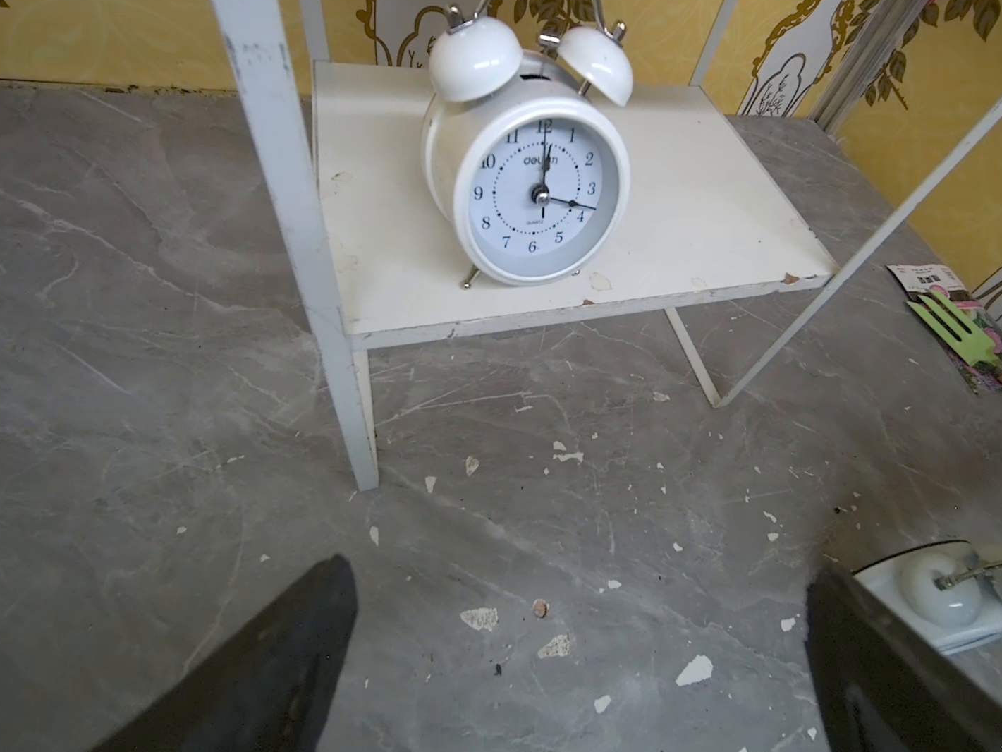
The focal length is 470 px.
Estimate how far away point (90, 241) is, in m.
0.36
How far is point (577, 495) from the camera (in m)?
0.34
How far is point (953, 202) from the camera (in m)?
0.68
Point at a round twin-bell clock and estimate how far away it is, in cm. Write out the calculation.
Position in the image: (525, 152)
Edges: (424, 122), (614, 126)
Size in pixels = √((614 − 424)² + (126 − 122)²) = 190 px
Real size ≈ 7.5 cm
Distance from the camera = focal length × real size ÷ size in pixels = 470 × 7.5 ÷ 190 = 18.6 cm
